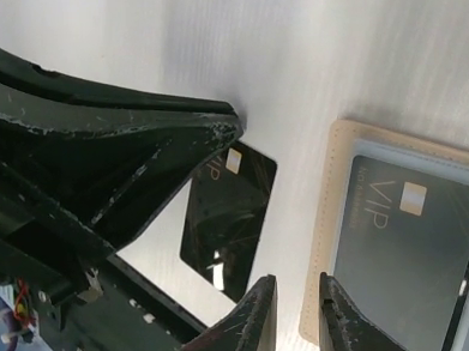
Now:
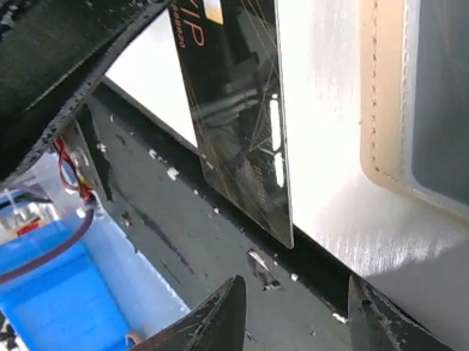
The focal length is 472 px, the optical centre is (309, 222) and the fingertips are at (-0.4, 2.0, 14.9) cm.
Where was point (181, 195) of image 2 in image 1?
[152, 334]
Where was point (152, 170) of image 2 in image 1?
[128, 314]
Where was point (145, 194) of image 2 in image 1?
[108, 330]
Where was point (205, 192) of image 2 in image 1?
[177, 331]
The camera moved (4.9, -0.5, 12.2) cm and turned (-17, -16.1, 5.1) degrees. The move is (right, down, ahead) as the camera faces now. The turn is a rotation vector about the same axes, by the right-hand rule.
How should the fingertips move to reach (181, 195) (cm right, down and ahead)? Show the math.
In image 1: (152, 334)
Lens distortion: small
With the camera's turn undone = (152, 334) rotated by (17, 16.1, -5.1) degrees = (297, 196)
Shift in x = 297 - 181 = 116 px
Pixels from centre = 297 - 309 = -12 px
Depth = (focal length * move right - pixels from centre * move ahead) / shift = (472 * 4.9 - (-12) * 12.2) / 116 = (2312.8 - (-146.4)) / 116 = 2459.2 / 116 = 21.2 cm
Right of the camera = (x - centre x) * depth / focal length = (181 - 309) * 21.2 / 472 = -5.7 cm
Down from the camera = (y - centre y) * depth / focal length = (195 - 222) * 21.2 / 472 = -1.2 cm
Offset = (right, down, depth) - fingertips = (-5.7, -1.2, 21.2) - (-0.4, 2.0, 14.9) = (-5.3, -3.2, 6.3) cm
Between the fingers? no
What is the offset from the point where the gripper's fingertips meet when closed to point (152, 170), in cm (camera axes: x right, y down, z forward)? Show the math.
In image 1: (128, 314)
Lens distortion: small
With the camera's turn undone = (128, 314) rotated by (17, 16.1, -5.1) degrees = (273, 179)
Shift in x = 273 - 152 = 121 px
Pixels from centre = 273 - 309 = -36 px
Depth = (focal length * move right - pixels from centre * move ahead) / shift = (472 * 4.9 - (-36) * 12.2) / 121 = (2312.8 - (-439.2)) / 121 = 2752 / 121 = 22.7 cm
Right of the camera = (x - centre x) * depth / focal length = (152 - 309) * 22.7 / 472 = -7.6 cm
Down from the camera = (y - centre y) * depth / focal length = (170 - 222) * 22.7 / 472 = -2.5 cm
Offset = (right, down, depth) - fingertips = (-7.6, -2.5, 22.7) - (-0.4, 2.0, 14.9) = (-7.2, -4.5, 7.8) cm
Between the fingers? no
